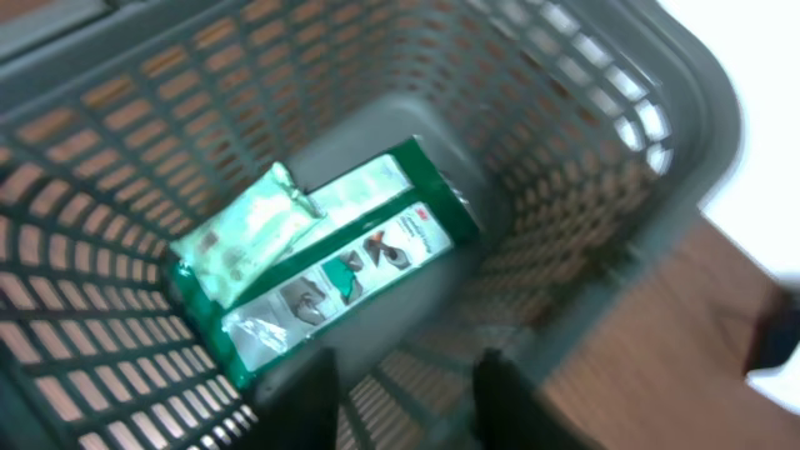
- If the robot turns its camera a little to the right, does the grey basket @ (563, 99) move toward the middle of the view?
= yes
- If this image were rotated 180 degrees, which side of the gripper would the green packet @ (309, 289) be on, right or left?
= right
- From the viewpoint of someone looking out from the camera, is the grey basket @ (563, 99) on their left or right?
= right
